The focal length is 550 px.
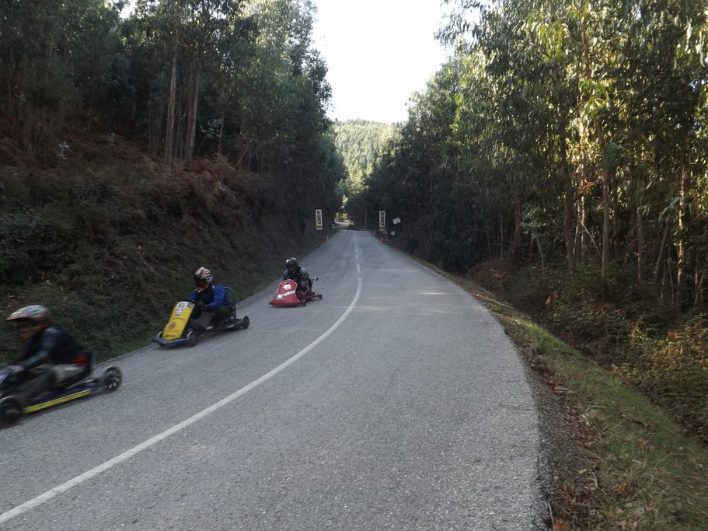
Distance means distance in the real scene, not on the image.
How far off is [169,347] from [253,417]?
5.03 metres

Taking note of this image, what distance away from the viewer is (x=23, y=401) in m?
6.30

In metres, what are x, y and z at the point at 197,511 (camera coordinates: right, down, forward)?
(-1.12, 1.78, 4.01)

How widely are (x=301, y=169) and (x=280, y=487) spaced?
4834 cm

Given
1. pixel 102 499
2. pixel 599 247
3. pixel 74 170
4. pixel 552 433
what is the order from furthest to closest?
pixel 599 247
pixel 74 170
pixel 552 433
pixel 102 499

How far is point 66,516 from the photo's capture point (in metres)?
3.98

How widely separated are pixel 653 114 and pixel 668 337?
543cm

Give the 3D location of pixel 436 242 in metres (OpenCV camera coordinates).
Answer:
(5.64, -1.59, 37.63)

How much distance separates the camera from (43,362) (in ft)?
22.3

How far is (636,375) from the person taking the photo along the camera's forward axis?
1146 cm

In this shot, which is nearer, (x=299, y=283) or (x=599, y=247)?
(x=299, y=283)

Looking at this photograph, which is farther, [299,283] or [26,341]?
[299,283]

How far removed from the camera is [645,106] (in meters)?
13.3

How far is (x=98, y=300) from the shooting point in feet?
38.6

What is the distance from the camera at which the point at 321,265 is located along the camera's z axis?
31255mm

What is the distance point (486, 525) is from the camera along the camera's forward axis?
3757 millimetres

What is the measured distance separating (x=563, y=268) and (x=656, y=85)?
11057 mm

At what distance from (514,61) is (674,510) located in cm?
1330

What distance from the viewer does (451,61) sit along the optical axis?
108ft

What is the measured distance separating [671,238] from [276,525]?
640 inches

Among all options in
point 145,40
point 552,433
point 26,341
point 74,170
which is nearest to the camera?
point 552,433

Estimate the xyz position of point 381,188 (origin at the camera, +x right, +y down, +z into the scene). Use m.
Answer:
(2.75, -7.52, 53.98)

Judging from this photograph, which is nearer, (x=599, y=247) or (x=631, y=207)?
(x=631, y=207)
